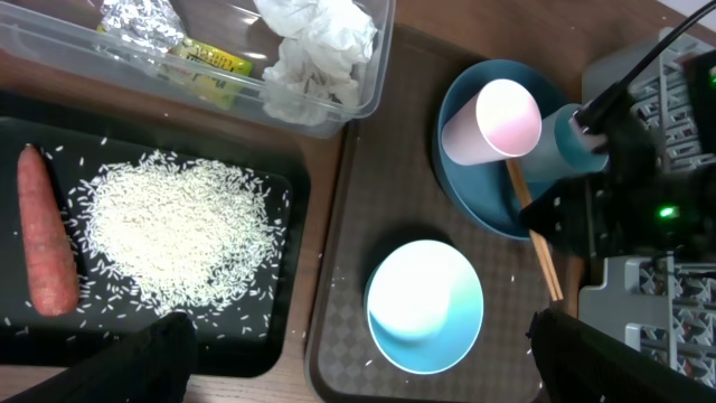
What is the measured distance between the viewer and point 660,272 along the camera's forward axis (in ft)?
1.234

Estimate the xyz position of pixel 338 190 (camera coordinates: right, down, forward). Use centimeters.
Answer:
(-2.2, -1.1, 36.9)

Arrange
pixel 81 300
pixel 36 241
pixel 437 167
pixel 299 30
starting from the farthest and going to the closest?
pixel 437 167
pixel 299 30
pixel 81 300
pixel 36 241

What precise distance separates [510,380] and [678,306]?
182 mm

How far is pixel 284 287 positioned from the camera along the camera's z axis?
33.6 cm

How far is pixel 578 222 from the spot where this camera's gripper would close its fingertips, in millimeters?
253

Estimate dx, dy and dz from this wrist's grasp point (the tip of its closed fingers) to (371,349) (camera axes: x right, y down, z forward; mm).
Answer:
(12, 111, 261)

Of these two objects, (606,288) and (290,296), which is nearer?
(290,296)

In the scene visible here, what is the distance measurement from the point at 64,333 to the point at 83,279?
0.137ft

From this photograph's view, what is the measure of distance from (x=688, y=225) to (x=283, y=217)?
30.7cm

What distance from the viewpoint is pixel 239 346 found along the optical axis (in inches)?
12.58

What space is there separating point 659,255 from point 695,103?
111 millimetres

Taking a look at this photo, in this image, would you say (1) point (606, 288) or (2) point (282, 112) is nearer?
(2) point (282, 112)

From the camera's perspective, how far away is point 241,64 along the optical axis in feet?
1.154

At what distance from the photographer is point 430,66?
1.412 feet

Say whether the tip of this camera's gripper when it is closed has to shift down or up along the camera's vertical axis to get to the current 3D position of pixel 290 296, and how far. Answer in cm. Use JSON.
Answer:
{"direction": "down", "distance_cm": 5.2}

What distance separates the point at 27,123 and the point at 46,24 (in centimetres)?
10.8

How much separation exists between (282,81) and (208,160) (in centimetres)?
10.1

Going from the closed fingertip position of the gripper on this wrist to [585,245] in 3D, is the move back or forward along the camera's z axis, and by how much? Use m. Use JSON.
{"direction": "forward", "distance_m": 0.177}

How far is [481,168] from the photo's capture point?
42.4cm

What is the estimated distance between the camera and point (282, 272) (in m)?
0.339

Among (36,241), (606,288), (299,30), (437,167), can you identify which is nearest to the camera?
(36,241)

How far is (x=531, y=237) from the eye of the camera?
1.229 feet

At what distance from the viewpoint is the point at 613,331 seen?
40.5cm

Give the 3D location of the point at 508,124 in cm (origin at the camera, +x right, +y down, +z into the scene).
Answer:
(14.6, -7.6, 35.9)

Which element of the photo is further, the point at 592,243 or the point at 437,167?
the point at 437,167

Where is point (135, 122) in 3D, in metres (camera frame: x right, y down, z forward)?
(-0.197, -0.070, 0.317)
